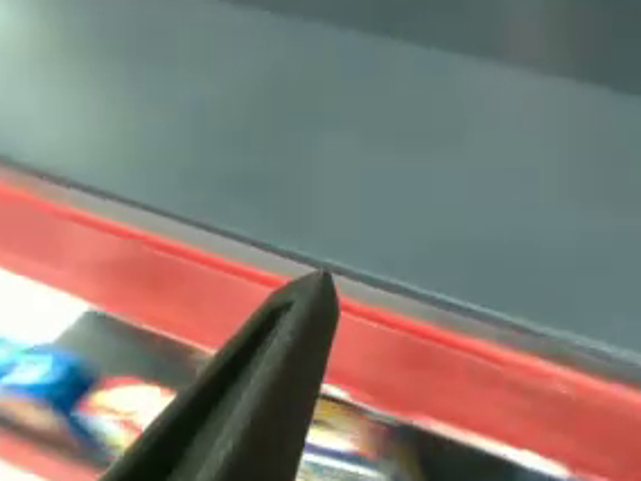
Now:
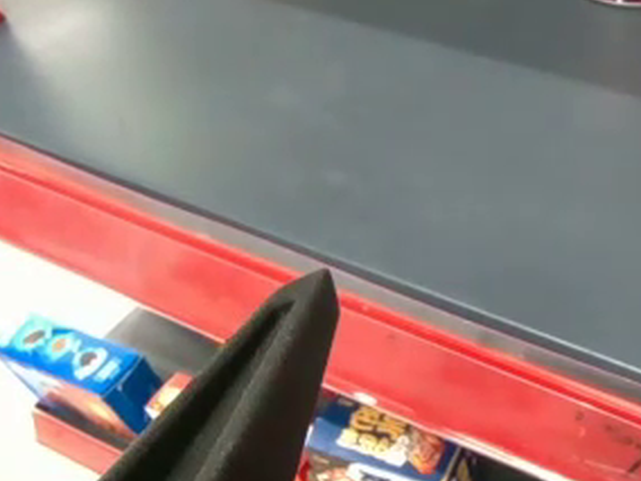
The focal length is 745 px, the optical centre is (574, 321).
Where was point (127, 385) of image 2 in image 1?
[70, 389]
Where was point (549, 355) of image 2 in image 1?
[457, 324]
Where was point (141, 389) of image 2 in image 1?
[77, 393]
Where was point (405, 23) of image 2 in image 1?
[320, 11]
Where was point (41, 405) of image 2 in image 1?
out of view
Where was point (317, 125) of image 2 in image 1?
[230, 113]
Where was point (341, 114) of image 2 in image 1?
[255, 101]
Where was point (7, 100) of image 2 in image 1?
out of view
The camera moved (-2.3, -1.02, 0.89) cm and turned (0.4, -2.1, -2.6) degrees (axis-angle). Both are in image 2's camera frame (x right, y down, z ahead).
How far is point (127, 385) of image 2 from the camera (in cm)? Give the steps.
In image 1: (70, 389)
Lens distortion: small
Corrected for the turn = (70, 389) rotated by (-0.4, 2.1, 2.6) degrees = (106, 371)
Parallax in x = 106 − 127 = -21 px
Pixels from centre = 106 − 574 = -468 px
Depth = (focal length × move right − pixels from centre × move ahead) ÷ parallax = (745 × (-2.3) − (-468) × 0.89) ÷ (-21) = (-1713.5 − (-416.52)) ÷ (-21) = -1296.98 ÷ (-21) = 61.8 cm
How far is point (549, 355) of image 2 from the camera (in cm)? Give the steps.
In image 1: (457, 324)
Lens distortion: small
Corrected for the turn = (457, 324) rotated by (-0.4, 2.1, 2.6) degrees = (485, 325)
Parallax in x = 485 − 549 = -64 px
Pixels from centre = 485 − 574 = -89 px
Depth = (focal length × move right − pixels from centre × move ahead) ÷ parallax = (745 × (-2.3) − (-89) × 0.89) ÷ (-64) = (-1713.5 − (-79.21)) ÷ (-64) = -1634.29 ÷ (-64) = 25.5 cm
